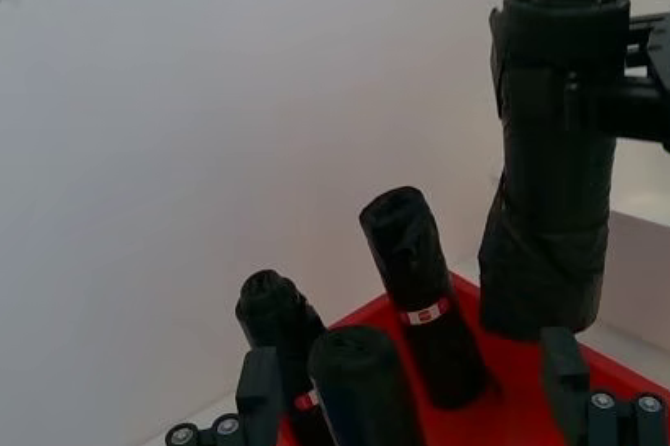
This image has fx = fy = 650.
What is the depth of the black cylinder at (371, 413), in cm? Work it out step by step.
Real size ≈ 3.8 cm
Opposite edges: (331, 428), (412, 399)
Size in the image = √((412 - 331)² + (428 - 399)²) = 86 px
Distance from the camera = focal length · real size / size in the image = 650 · 3.8 / 86 = 28.7 cm
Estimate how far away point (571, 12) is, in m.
0.237
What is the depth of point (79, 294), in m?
0.471
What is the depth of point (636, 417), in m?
0.149
